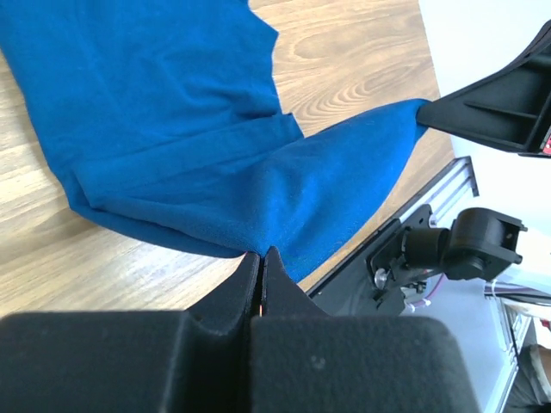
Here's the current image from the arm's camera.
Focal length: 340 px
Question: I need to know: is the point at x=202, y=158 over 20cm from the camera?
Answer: Yep.

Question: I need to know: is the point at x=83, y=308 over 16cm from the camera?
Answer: Yep.

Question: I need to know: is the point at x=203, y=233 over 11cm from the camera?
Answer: Yep.

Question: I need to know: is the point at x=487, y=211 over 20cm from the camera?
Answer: Yep.

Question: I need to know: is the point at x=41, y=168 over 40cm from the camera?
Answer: Nope.

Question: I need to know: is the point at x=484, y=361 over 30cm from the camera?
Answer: Yep.

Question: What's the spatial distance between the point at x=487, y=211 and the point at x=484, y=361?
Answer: Roughly 48.3cm.

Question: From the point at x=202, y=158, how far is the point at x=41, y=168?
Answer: Looks like 11.7cm.

